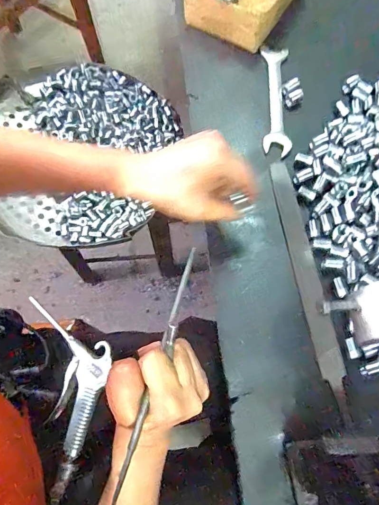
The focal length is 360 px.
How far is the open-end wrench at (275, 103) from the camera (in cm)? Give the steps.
Edges: (278, 50), (281, 159)
Real size parallel to the image plane: about 13.7 cm
Size in the image = sqrt((281 - 278)^2 + (159 - 50)^2) = 109 px
Depth = focal length * real size / size in the image = 360 * 13.7 / 109 = 45.2 cm
